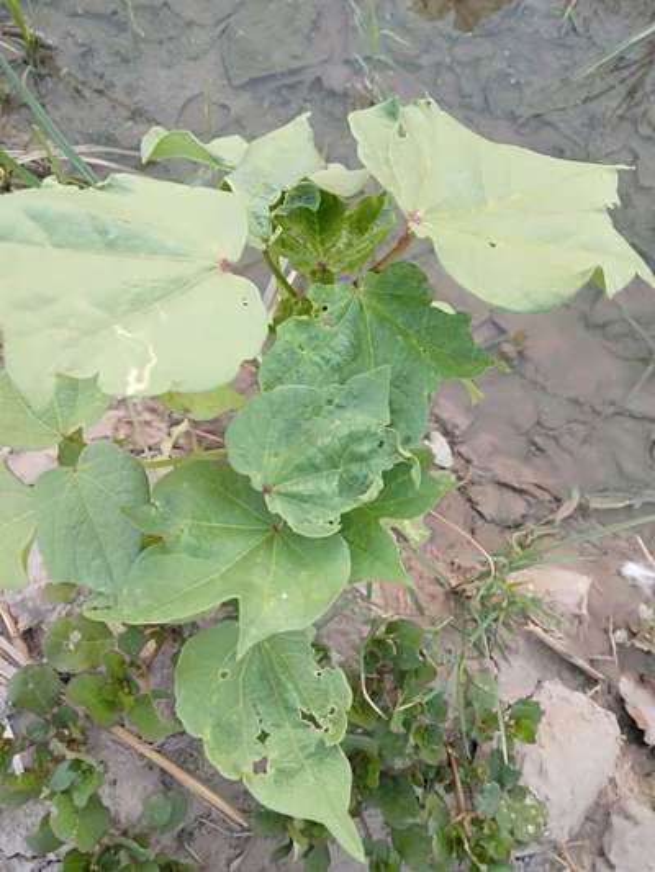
Work out how far the point at (236, 555) is from the plant stem @ (179, 776). Roughly is fine. Answer: About 21 cm, straight-line.
How far does the camera sit from the point at (591, 398)? Roughly is fine. Answer: Roughly 91 cm from the viewpoint.
Can you tell if the pale yellow-green leaf @ (272, 723) is closer to the camera than the small stone @ (570, 756)? Answer: Yes
Is the plant stem @ (179, 776) farther from the camera than the point at (236, 555)? Answer: Yes
